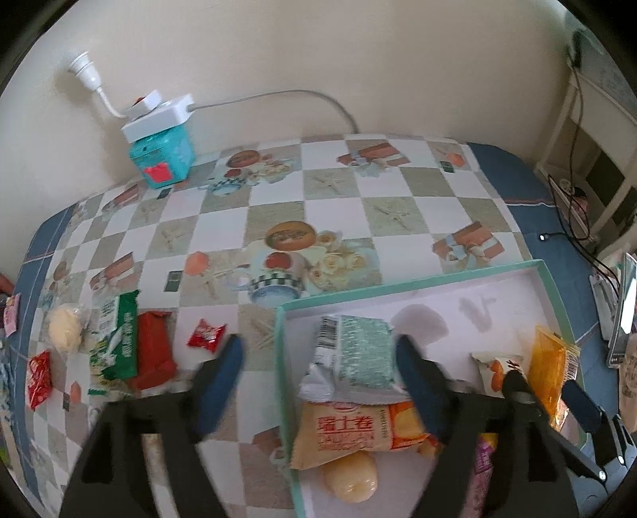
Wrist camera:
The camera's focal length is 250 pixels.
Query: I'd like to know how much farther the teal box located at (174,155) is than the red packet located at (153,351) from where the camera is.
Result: 112 mm
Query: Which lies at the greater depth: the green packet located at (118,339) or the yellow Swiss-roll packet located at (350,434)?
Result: the green packet
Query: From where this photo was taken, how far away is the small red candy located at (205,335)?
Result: 184 mm
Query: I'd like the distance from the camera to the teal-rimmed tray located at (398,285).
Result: 189 mm
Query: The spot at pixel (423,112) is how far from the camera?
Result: 320 mm
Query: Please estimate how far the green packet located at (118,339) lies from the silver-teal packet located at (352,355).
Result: 189 mm
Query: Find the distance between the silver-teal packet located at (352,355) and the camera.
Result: 148 mm
